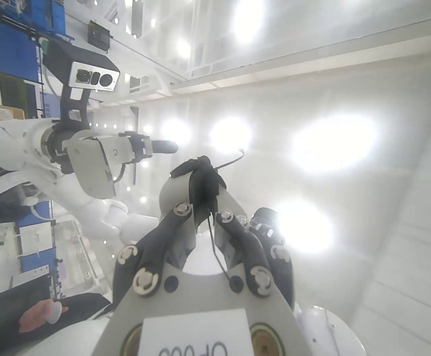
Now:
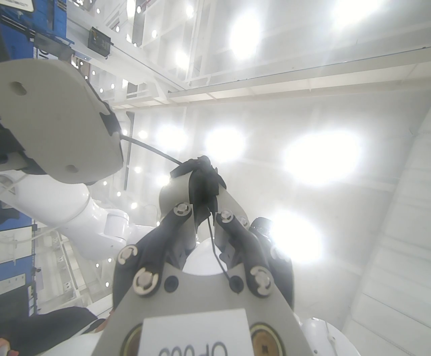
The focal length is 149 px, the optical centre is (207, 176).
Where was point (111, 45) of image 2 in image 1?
[111, 38]
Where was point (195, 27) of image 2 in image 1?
[195, 12]
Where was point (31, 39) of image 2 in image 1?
[33, 38]
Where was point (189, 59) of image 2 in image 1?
[190, 47]
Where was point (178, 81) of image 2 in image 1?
[180, 72]
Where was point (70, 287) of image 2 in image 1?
[90, 276]
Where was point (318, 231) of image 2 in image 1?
[328, 220]
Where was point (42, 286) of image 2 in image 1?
[65, 275]
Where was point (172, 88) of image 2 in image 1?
[175, 80]
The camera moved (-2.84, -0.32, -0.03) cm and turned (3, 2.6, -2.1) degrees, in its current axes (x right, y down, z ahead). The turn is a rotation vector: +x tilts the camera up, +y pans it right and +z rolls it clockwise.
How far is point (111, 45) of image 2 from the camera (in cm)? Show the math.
In image 1: (111, 38)
Lens distortion: small
Without the rotation = (111, 38) rotated by (-3, -2.6, 2.1) degrees = (111, 45)
Disparity in x = 111 - 111 = 0 px, too small to triangulate
Depth ≈ 435.1 cm
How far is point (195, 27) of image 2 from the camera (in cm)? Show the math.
In image 1: (195, 12)
Lens distortion: small
Without the rotation = (195, 12) rotated by (-3, -2.6, 2.1) degrees = (195, 27)
Disparity in x = 195 - 195 = 0 px, too small to triangulate
Depth ≈ 488.4 cm
